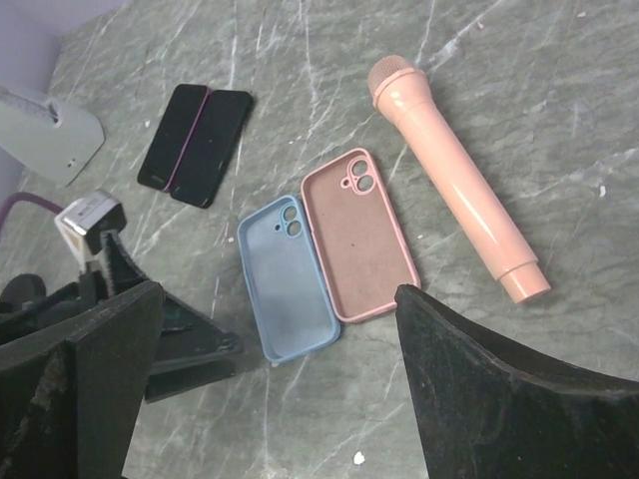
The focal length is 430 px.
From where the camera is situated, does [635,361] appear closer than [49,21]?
Yes

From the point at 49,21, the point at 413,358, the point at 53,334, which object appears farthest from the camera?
the point at 49,21

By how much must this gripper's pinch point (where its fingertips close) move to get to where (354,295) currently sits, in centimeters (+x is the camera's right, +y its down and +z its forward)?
(4.4, 3.0, 22.4)

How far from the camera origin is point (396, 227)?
0.37m

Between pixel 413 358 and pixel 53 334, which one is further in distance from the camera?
pixel 413 358

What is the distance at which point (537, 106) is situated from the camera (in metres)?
0.35

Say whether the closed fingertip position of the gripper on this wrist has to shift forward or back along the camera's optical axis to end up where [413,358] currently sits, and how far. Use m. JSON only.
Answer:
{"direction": "back", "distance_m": 0.022}

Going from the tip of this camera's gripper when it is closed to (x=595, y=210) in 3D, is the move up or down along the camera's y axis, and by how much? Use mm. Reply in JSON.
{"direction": "up", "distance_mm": 39}

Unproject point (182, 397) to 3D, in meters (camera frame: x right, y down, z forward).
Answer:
(-0.140, 0.160, 0.430)

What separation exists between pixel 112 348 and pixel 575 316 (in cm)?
29.6

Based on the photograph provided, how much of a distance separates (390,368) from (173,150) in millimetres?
378

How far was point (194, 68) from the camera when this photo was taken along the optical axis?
582 millimetres

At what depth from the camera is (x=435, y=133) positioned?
34.6cm

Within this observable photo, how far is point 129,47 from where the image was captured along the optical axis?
2.242 feet

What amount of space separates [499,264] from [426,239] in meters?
0.07

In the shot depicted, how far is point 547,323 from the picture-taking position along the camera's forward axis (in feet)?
1.00

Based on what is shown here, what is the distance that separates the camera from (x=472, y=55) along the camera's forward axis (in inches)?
15.40

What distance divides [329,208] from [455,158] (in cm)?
12.5

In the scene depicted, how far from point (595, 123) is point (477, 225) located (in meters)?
0.12

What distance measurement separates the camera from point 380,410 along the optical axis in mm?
339

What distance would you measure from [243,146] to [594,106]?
0.33 m

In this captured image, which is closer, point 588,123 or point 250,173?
point 588,123

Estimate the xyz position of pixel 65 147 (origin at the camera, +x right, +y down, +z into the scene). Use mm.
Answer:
(-373, -135, 609)

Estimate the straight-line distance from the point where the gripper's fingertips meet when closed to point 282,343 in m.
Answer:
0.26

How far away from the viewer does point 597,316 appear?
294 mm

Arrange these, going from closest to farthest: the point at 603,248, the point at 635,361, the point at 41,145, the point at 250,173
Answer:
the point at 635,361 → the point at 603,248 → the point at 250,173 → the point at 41,145

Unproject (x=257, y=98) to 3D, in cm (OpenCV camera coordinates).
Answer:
(-7.4, -16.6, 50.5)
